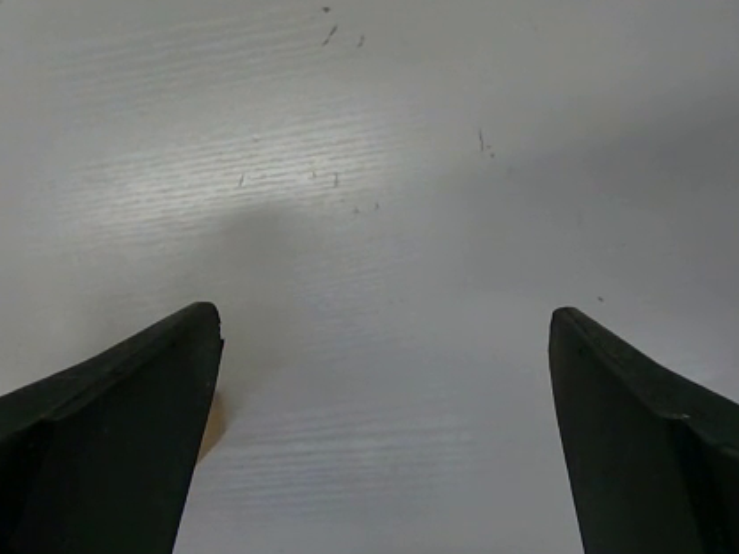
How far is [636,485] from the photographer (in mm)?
92

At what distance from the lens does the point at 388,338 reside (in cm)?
34.3

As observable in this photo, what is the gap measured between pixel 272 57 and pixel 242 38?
0.056 feet

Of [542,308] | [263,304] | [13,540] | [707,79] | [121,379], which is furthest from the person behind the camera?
[263,304]

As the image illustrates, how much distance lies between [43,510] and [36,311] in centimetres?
32.1

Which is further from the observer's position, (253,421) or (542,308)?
(253,421)

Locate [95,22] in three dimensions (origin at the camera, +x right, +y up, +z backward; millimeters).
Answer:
(-132, 122, -333)

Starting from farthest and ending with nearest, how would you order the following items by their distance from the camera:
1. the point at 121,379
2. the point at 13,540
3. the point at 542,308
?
the point at 542,308 → the point at 121,379 → the point at 13,540

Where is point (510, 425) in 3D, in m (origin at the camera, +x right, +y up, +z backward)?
(0.069, -0.072, -0.342)

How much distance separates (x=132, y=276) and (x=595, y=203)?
0.230 metres

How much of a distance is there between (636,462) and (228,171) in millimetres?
277

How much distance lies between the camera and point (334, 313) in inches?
13.56

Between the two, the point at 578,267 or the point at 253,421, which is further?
the point at 253,421

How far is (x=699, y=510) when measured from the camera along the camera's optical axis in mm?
72

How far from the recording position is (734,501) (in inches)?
2.52

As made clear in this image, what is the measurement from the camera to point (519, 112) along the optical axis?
30.7 cm

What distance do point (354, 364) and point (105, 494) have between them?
0.251 metres

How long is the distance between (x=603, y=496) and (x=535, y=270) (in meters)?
0.220

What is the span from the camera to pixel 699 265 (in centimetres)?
30.8

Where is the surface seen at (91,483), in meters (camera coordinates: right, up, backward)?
(-0.037, -0.027, -0.096)

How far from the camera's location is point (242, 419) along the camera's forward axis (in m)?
0.367

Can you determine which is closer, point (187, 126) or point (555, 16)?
point (555, 16)

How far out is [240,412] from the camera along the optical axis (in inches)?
14.42
